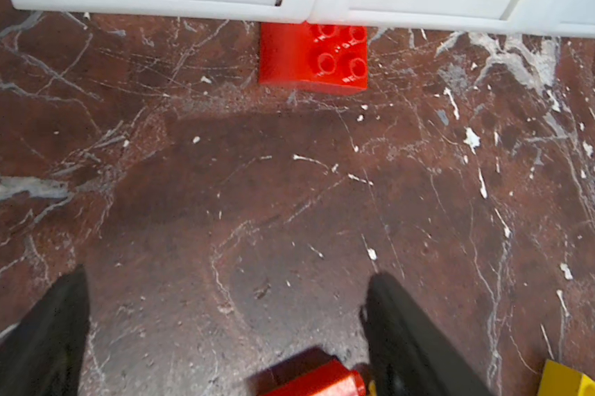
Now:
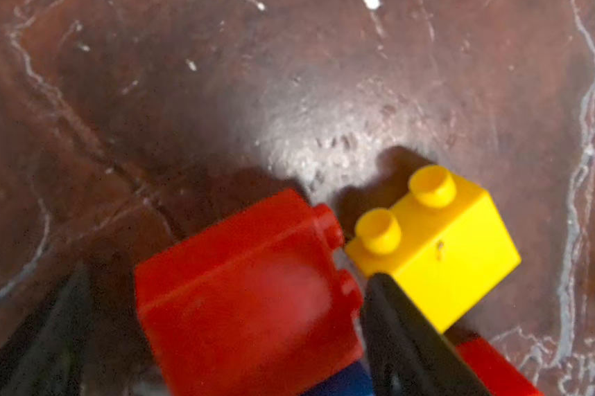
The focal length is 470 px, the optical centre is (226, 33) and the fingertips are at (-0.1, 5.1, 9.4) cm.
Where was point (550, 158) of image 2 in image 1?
[473, 356]
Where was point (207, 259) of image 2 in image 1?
out of view
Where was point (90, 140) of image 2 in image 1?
[241, 321]
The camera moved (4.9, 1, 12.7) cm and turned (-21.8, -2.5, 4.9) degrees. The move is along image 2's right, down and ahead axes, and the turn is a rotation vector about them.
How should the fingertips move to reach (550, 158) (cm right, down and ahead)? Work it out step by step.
In image 1: (473, 356)
Lens distortion: small
With the camera's turn undone = (473, 356) rotated by (21.8, 2.5, -4.9) degrees = (476, 124)
Disparity in x = 476 - 550 = -74 px
Pixels from centre = 476 - 226 = 250 px
Depth = (focal length * move right - pixels from centre * move ahead) / disparity = (470 * 4.9 - 250 * 12.7) / (-74) = (2303 - 3175) / (-74) = -872 / (-74) = 11.8 cm
Right of the camera: about 8.2 cm
Down from the camera: about 3.0 cm
Offset = (right, down, depth) - fingertips = (8.2, 3.0, 11.8) - (-0.1, 5.1, 9.4) = (8.3, -2.1, 2.4) cm
Between the fingers? no
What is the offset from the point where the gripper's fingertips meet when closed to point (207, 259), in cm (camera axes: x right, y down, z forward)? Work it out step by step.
In image 1: out of view, so can't triangulate
Estimated depth: about 9.3 cm
Right of the camera: about -0.4 cm
Down from the camera: about 4.2 cm
Offset = (right, down, depth) - fingertips = (-0.4, 4.2, 9.3) - (-0.1, 5.1, 9.4) = (-0.3, -0.9, -0.1) cm
Between the fingers? yes
